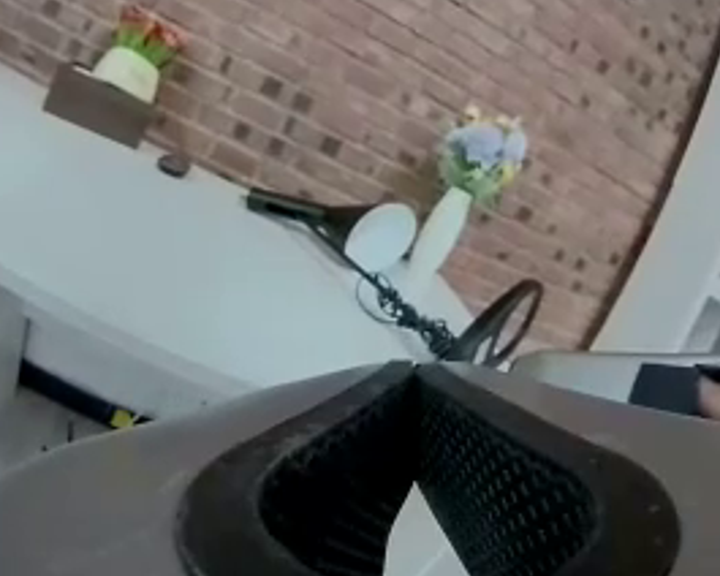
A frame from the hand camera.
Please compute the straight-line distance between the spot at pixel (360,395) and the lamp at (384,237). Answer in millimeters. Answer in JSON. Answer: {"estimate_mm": 651}
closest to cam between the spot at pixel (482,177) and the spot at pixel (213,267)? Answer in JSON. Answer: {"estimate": "spot at pixel (213,267)"}
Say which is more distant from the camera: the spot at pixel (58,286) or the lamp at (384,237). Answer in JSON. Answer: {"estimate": "lamp at (384,237)"}
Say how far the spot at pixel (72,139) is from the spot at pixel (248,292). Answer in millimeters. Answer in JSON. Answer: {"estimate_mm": 430}
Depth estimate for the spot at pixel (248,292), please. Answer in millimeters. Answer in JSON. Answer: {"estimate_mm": 489}
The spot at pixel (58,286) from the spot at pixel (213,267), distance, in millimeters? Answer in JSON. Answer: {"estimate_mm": 192}
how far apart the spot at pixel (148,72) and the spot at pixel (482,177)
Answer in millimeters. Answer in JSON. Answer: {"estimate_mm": 689}
